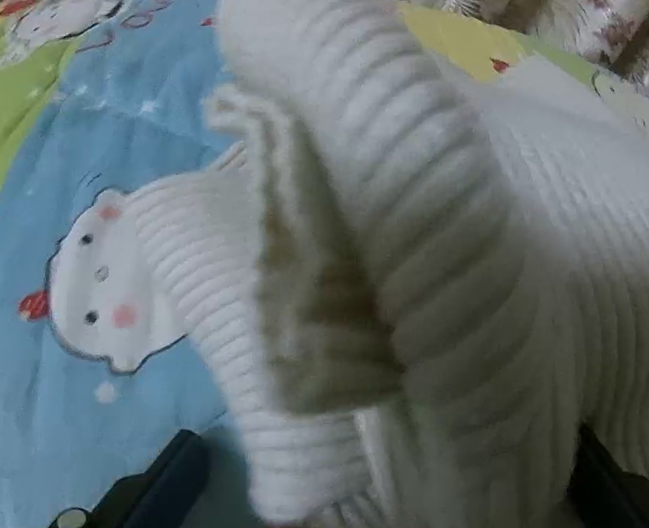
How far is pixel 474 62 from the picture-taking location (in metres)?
0.277

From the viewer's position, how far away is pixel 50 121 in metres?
0.175

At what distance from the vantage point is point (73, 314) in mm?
126

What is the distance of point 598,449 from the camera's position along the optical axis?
0.081m

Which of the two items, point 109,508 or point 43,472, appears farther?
point 43,472

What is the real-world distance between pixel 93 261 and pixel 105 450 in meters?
0.066

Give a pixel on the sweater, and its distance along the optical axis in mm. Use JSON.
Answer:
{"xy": [449, 294], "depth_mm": 72}

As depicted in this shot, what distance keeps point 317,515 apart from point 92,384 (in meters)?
0.078

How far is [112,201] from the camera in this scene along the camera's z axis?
15.3cm

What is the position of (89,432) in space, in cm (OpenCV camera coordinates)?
(-7.2, 4.8, 10.7)

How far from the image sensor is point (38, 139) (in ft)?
0.548

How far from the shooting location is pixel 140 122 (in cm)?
18.2

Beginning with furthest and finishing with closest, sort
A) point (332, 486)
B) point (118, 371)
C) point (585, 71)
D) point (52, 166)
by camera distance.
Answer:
point (585, 71), point (52, 166), point (118, 371), point (332, 486)

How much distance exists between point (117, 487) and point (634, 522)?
109 mm

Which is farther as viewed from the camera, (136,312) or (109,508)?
(136,312)

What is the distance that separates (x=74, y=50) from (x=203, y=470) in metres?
0.256

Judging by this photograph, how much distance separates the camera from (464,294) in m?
0.071

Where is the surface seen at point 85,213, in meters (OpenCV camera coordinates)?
(-0.095, -0.022, 0.149)
